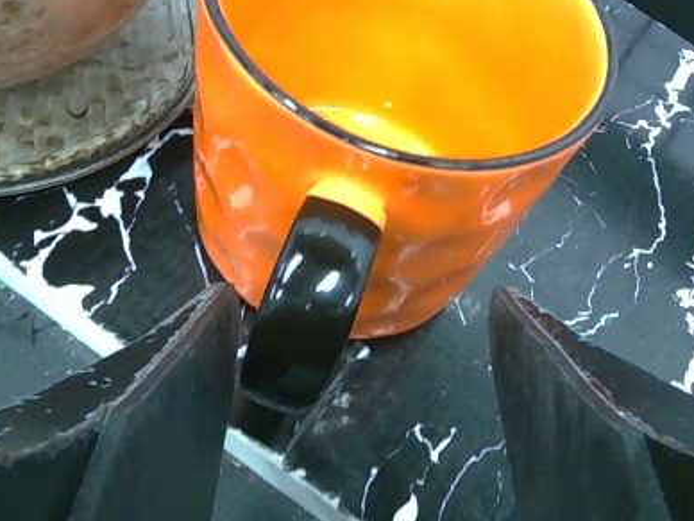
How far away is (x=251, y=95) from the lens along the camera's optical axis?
12.2 cm

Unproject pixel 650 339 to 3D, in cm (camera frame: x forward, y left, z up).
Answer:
(21.3, -9.3, -2.4)

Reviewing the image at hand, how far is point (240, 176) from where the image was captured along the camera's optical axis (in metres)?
0.142

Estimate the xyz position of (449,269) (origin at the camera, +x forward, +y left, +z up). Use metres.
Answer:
(0.156, -0.023, -0.002)

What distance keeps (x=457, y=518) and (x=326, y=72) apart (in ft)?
0.410

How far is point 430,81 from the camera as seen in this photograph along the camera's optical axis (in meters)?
0.200

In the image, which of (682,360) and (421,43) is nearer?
(421,43)

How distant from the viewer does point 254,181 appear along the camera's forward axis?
139 millimetres

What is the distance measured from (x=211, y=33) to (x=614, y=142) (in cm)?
17.9

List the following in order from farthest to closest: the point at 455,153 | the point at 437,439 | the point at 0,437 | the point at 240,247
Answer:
the point at 455,153 → the point at 437,439 → the point at 240,247 → the point at 0,437

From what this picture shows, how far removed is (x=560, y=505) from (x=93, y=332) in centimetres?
12.6

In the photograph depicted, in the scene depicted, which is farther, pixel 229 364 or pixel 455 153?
pixel 455 153

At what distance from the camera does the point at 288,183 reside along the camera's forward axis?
0.131m

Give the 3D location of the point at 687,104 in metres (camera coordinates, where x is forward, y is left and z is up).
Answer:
(0.276, -0.139, 0.063)

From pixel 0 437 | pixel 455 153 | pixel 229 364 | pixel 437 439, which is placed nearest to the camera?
pixel 0 437

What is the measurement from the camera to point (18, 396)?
17.2 centimetres

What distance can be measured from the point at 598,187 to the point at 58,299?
0.577 ft

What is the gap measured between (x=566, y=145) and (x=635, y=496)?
7.4 centimetres

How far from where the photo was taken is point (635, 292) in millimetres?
221

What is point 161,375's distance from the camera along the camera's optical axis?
0.320ft

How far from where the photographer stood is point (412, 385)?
0.189 metres

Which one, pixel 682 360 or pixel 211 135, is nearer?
pixel 211 135

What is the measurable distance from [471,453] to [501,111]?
0.295 ft
